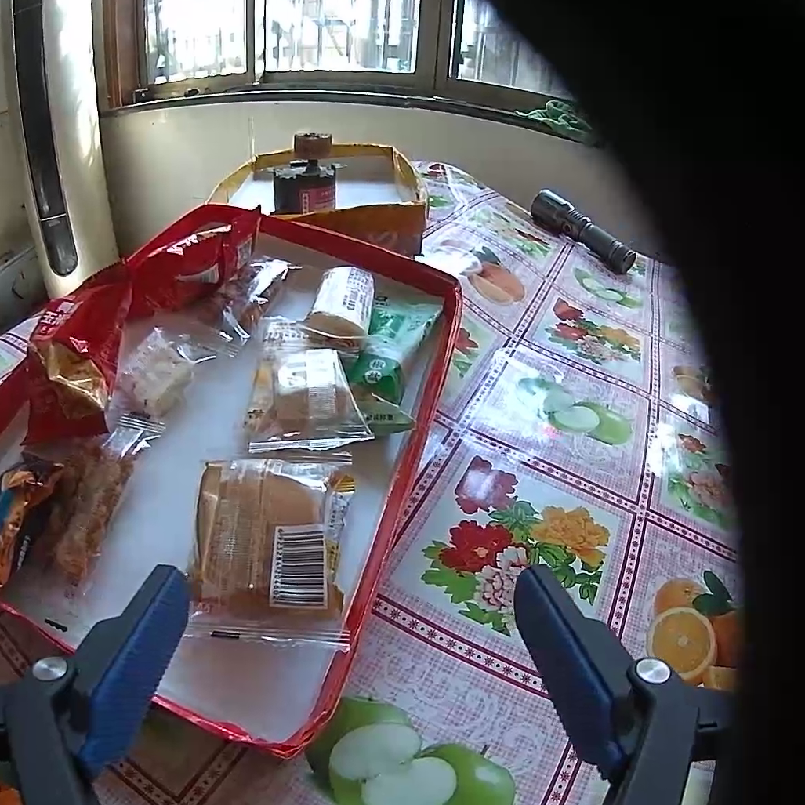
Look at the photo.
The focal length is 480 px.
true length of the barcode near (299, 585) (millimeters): 28
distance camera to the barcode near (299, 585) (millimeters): 155
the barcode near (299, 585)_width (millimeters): 18
